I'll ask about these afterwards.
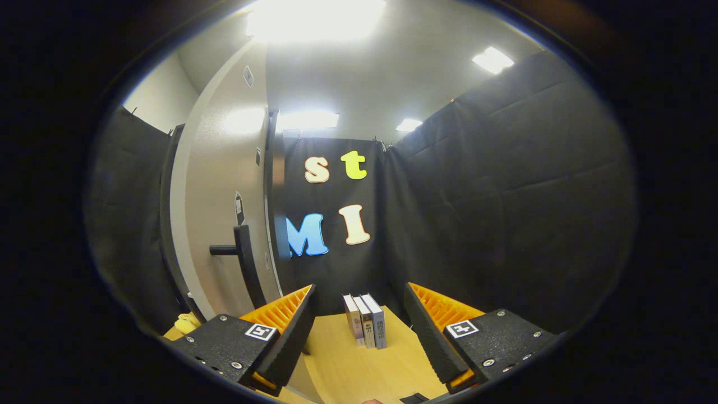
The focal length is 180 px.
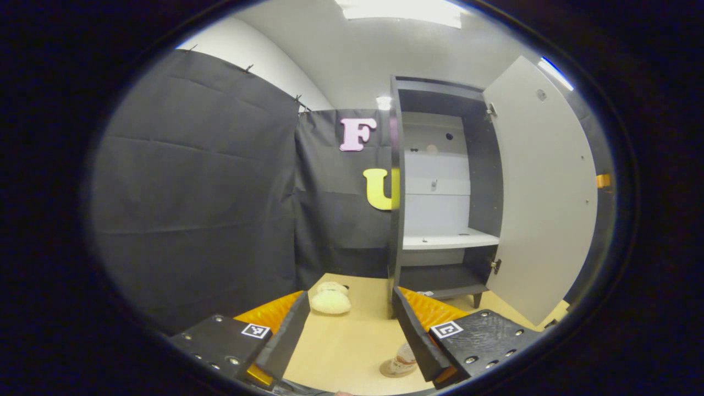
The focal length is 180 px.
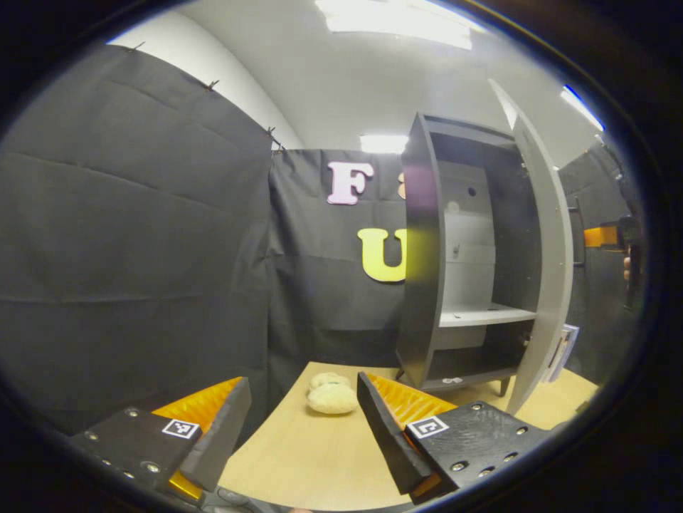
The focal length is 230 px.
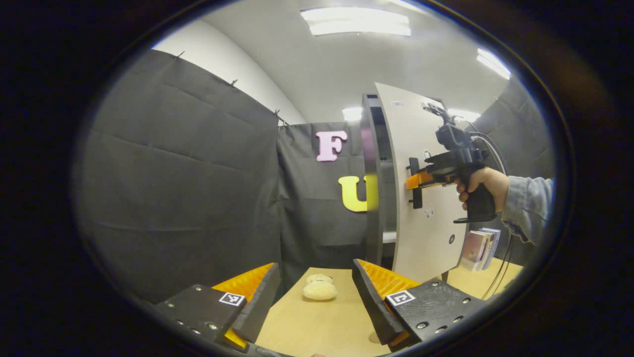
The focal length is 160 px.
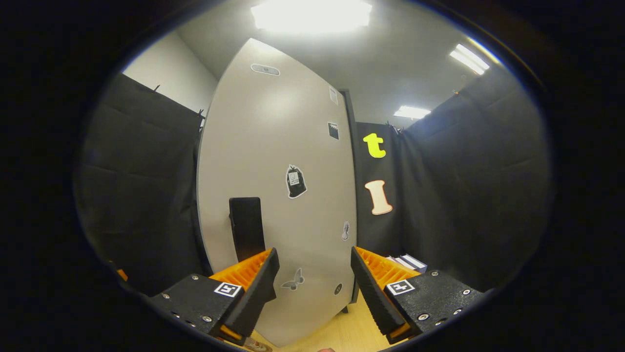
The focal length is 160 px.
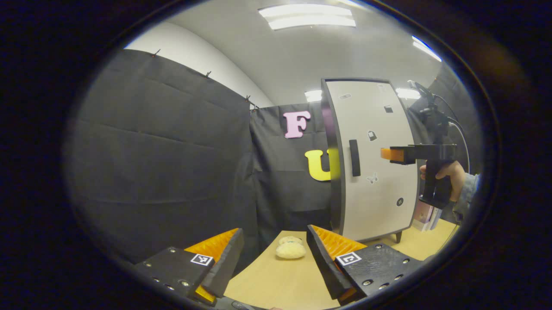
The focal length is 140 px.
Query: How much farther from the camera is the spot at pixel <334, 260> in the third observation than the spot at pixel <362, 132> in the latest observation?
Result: 0.576 meters.
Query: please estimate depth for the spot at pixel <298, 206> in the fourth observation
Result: About 1.003 meters.
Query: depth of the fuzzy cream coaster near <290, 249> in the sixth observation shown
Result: About 0.449 meters.
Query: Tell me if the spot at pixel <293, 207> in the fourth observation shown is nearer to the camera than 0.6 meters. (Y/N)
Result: N.
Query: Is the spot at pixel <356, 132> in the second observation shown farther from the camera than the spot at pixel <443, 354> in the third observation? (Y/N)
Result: Y.
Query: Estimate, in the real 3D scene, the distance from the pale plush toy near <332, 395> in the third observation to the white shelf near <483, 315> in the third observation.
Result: About 0.432 meters.
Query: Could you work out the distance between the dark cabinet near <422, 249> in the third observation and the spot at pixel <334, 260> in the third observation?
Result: About 0.491 meters.
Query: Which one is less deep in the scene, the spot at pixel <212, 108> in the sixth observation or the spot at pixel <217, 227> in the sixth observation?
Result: The spot at pixel <217, 227> in the sixth observation.
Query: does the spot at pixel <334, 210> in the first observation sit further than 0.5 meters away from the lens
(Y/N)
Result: Y.
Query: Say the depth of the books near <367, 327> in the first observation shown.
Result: About 0.439 meters.
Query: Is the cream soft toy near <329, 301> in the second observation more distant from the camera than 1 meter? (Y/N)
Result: N.
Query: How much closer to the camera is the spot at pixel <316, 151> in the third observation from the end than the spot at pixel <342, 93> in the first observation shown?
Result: 0.889 meters.
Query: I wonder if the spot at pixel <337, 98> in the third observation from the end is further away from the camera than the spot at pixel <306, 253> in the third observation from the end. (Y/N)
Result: Y.
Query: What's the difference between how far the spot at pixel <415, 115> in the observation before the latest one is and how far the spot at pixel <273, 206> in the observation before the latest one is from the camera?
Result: About 2.405 meters.
